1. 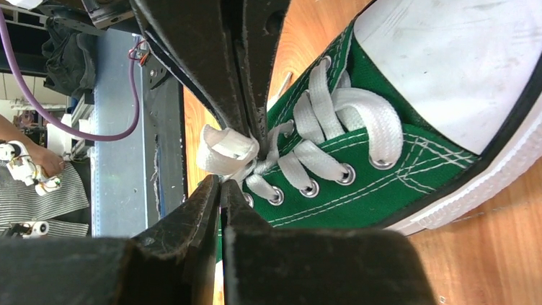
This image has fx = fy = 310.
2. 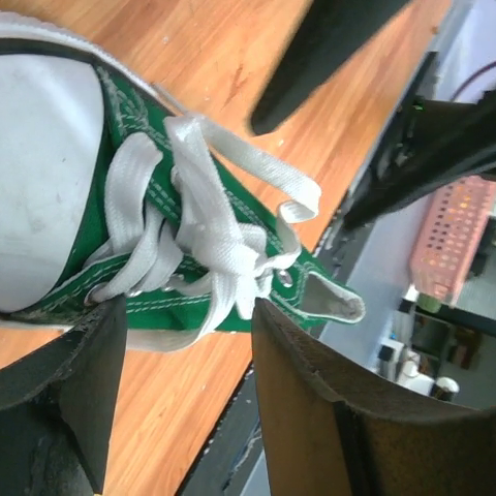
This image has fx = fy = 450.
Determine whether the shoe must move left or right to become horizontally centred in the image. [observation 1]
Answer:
left
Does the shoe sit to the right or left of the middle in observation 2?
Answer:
left
